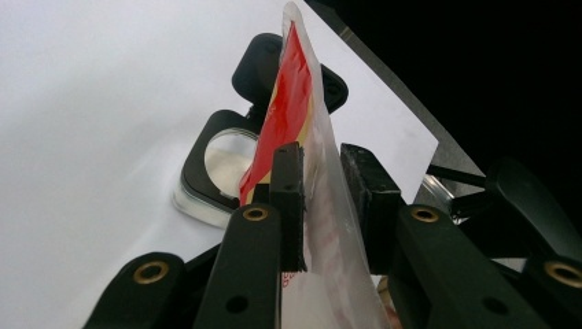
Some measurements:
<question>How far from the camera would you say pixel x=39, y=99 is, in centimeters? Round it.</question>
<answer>approx. 25 centimeters</answer>
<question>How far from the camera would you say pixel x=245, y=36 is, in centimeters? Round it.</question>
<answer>approx. 37 centimeters</answer>
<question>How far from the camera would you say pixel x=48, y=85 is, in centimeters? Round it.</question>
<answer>approx. 26 centimeters</answer>
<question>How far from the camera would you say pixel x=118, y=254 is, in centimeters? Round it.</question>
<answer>approx. 24 centimeters</answer>
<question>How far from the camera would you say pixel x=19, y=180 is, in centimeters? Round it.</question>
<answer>approx. 23 centimeters</answer>
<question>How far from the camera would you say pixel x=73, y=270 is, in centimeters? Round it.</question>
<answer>approx. 22 centimeters</answer>
